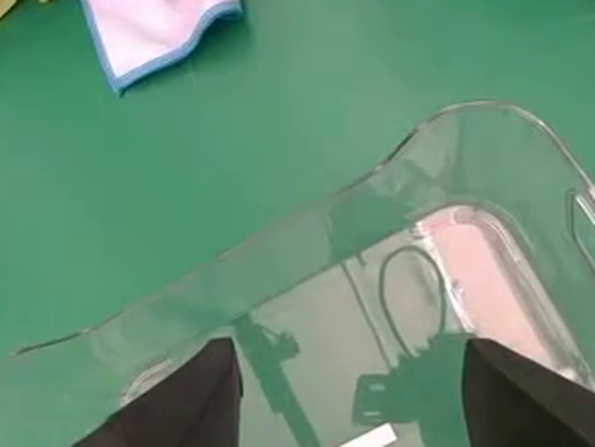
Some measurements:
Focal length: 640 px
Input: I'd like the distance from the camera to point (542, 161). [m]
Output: 0.325 metres
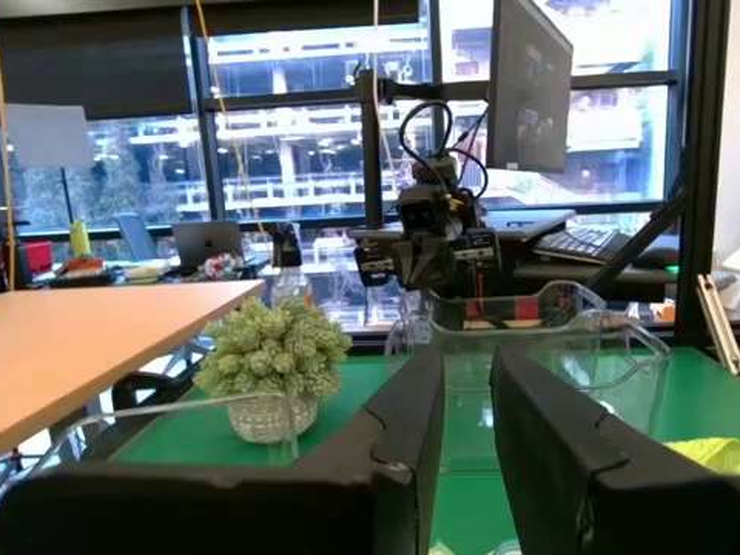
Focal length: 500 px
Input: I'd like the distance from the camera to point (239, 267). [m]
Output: 2.312 metres
